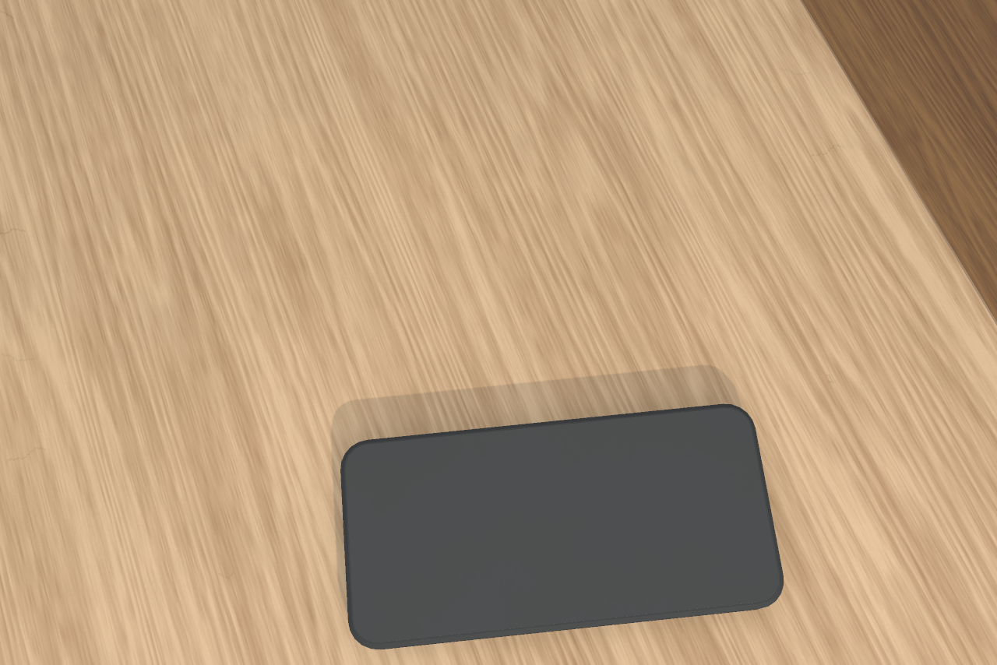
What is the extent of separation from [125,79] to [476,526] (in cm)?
22.9

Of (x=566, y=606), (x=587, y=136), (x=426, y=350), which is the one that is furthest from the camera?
(x=587, y=136)

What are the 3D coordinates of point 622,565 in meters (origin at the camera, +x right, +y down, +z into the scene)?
(0.041, 0.077, 0.330)

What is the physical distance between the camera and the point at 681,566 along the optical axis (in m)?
0.33

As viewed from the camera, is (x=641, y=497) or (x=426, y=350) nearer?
(x=641, y=497)

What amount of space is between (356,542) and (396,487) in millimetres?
22

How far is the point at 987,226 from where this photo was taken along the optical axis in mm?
1306

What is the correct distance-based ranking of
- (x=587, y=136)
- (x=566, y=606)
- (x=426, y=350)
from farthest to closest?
(x=587, y=136), (x=426, y=350), (x=566, y=606)

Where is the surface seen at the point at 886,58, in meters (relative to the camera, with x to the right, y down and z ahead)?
(0.537, -0.380, 1.390)

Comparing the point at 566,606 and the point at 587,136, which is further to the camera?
the point at 587,136

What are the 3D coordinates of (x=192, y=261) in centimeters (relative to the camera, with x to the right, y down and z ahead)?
(-11.4, -2.7, 37.6)

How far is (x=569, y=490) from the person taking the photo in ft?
1.11

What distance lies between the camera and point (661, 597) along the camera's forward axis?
1.072ft

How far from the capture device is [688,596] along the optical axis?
0.33 meters

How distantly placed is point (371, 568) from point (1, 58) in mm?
257

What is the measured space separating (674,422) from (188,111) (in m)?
0.22

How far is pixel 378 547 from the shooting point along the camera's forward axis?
33.3 centimetres

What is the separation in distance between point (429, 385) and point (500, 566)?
0.229 ft

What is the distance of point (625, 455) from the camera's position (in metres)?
0.34

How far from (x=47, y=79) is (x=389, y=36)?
0.14 m

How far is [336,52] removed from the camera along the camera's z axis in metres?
0.41

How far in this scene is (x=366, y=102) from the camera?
398 mm

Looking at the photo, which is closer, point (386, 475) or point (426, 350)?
point (386, 475)
